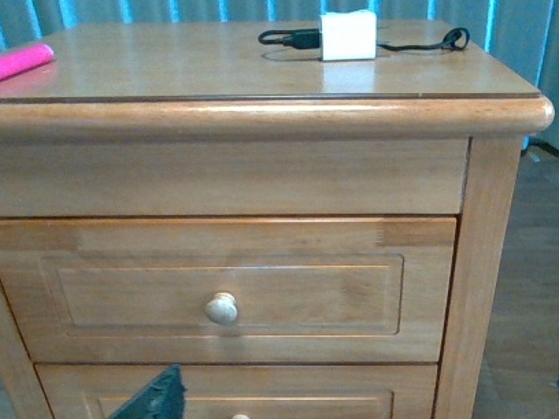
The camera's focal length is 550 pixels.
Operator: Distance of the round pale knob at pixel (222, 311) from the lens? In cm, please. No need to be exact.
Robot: 44 cm.
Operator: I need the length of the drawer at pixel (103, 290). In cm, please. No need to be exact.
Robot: 37 cm.
